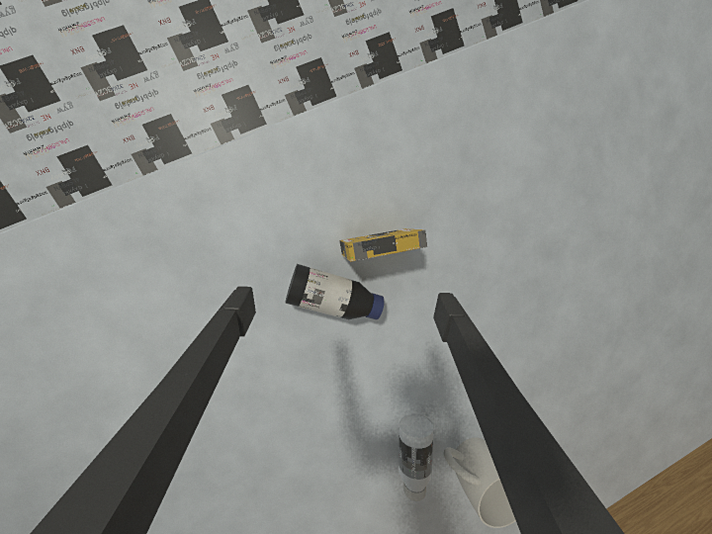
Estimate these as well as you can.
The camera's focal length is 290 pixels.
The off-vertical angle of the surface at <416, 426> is 0 degrees.
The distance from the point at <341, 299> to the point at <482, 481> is 0.302 meters.
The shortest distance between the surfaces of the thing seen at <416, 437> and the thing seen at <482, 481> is 0.016 meters.
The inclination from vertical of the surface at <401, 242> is 90 degrees.
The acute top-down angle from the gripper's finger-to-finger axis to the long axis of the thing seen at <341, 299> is 16 degrees.
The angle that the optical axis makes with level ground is 75 degrees.
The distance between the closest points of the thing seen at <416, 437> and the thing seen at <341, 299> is 0.157 meters.
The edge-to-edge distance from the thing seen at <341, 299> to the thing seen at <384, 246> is 0.022 meters.
